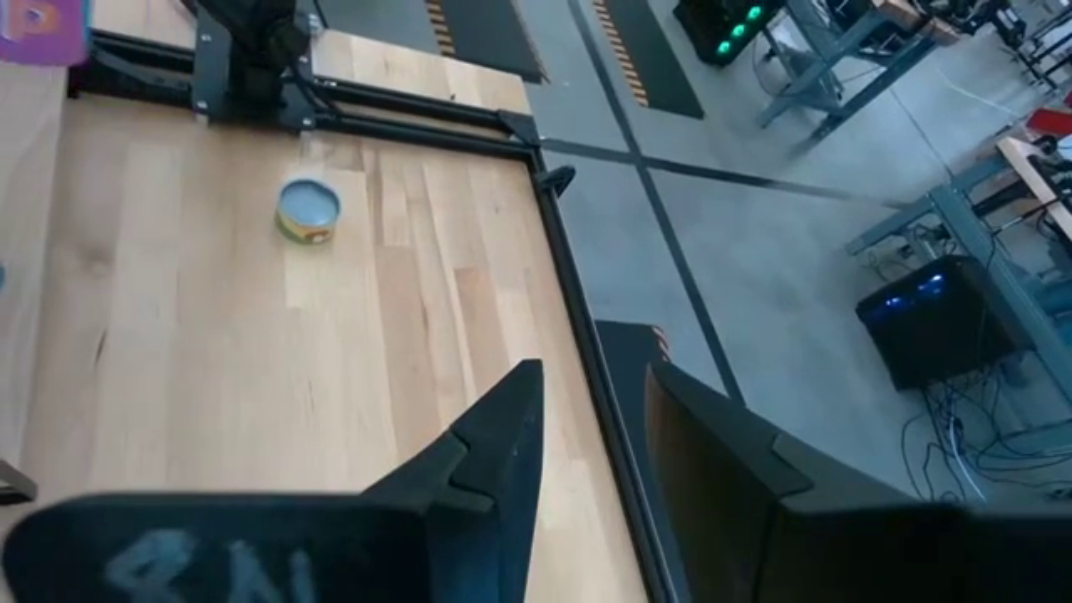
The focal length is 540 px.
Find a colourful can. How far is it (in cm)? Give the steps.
Location: (307, 211)
Edge pixels: (308, 180), (308, 243)
Size in pixels = 243 − 180 = 63 px
True size ≈ 7.0 cm
Distance from the camera = focal length × true size / size in pixels = 540 × 7.0 / 63 = 60.0 cm
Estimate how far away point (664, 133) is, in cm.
271.3
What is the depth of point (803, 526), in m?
0.053
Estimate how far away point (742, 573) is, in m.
0.065
